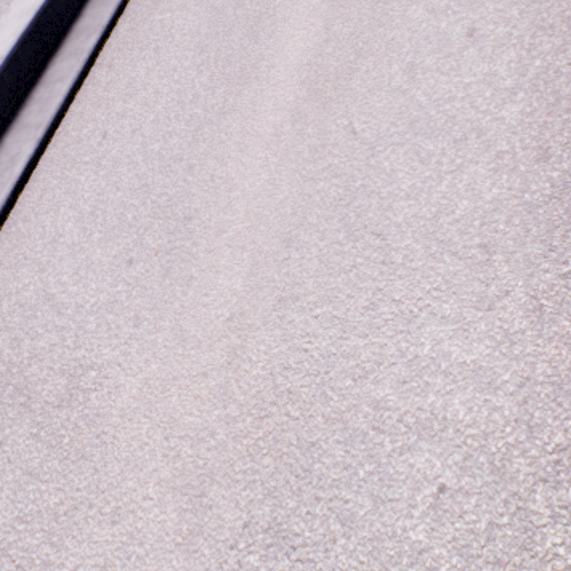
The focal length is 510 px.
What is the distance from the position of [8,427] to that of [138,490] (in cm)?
67

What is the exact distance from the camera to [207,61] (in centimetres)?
277

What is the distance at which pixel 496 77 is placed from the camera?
2087 mm

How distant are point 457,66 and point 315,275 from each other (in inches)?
45.2

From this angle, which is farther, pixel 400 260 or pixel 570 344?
pixel 400 260

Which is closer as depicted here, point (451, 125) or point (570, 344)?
point (570, 344)

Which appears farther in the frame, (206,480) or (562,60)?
(562,60)

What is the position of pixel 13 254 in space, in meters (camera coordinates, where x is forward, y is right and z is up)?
(2.52, -1.37, 0.17)

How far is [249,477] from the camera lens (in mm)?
1683

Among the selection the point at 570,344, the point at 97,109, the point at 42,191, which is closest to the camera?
the point at 570,344

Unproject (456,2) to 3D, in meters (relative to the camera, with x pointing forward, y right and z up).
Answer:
(2.37, 0.82, 1.38)

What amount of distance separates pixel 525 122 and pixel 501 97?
17 centimetres

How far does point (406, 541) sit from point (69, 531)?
109 centimetres

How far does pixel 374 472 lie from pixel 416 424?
0.19m

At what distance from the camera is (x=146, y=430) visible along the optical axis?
186 centimetres

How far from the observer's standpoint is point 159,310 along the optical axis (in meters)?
2.08

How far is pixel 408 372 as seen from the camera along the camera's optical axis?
1.67 meters

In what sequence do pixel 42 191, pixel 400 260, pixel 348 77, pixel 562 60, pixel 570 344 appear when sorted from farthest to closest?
pixel 42 191
pixel 348 77
pixel 562 60
pixel 400 260
pixel 570 344

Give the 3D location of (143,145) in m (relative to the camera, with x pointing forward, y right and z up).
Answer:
(2.60, -0.75, 0.75)

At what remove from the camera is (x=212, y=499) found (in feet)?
5.54

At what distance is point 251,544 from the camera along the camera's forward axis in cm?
160

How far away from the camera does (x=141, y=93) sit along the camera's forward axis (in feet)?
9.26

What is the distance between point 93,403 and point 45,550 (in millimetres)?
479
